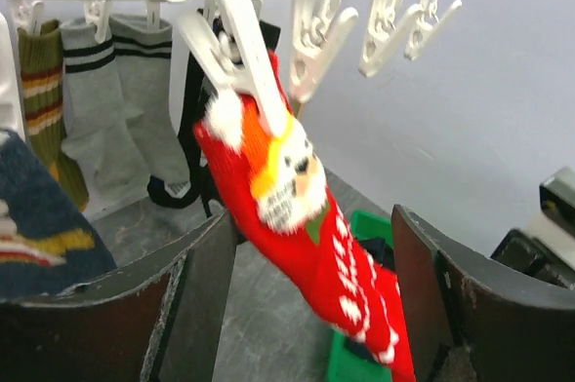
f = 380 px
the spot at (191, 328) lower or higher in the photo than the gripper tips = Lower.
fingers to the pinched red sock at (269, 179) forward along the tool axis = 0.4 inches.
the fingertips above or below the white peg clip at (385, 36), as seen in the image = Below.
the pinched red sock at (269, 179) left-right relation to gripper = Left.
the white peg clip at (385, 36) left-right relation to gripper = Right.
